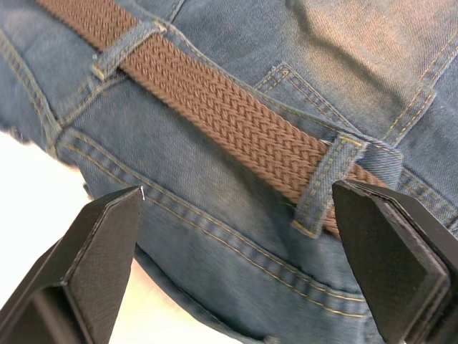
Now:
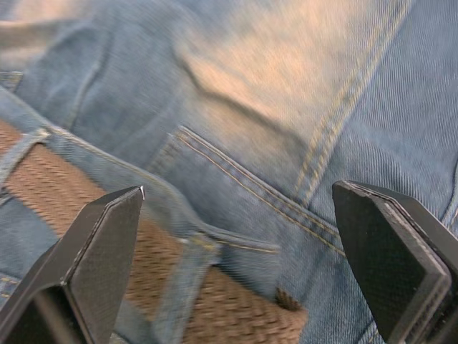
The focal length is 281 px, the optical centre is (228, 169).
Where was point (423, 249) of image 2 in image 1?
on the gripper
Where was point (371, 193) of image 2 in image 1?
on the gripper
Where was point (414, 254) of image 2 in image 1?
on the gripper
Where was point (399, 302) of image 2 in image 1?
on the gripper
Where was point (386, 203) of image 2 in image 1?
on the gripper
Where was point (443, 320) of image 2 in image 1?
on the gripper
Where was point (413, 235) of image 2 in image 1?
on the gripper
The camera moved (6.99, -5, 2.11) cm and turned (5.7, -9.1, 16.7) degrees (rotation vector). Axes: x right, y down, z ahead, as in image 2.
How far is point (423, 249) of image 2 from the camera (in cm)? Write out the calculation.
In image 1: it moves with the camera, so can't triangulate
Depth by eye ≈ 6.1 cm
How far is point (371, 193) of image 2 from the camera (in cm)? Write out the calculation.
In image 1: it moves with the camera, so can't triangulate
Depth by eye ≈ 7.9 cm
